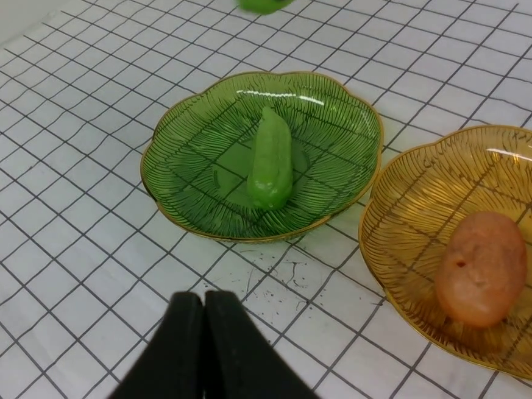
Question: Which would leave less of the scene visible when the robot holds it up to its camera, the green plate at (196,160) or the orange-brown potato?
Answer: The green plate.

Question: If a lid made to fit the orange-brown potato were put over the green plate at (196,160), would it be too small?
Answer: Yes.

